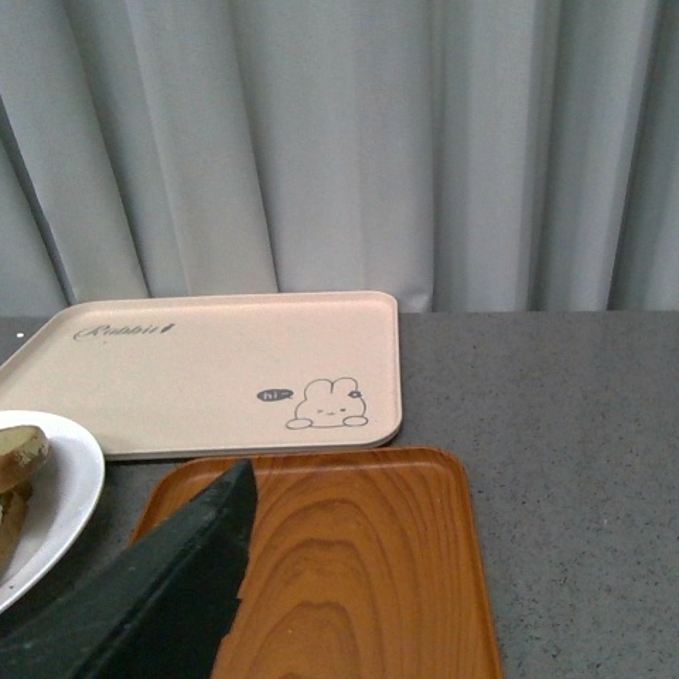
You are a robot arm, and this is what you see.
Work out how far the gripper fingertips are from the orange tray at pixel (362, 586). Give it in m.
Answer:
0.274 metres
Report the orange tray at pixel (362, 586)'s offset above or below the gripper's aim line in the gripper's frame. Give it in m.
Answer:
down by 0.227 metres
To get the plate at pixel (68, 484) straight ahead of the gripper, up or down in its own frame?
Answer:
down
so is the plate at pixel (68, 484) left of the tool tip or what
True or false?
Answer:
true
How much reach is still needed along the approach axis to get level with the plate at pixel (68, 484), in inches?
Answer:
8.6 inches
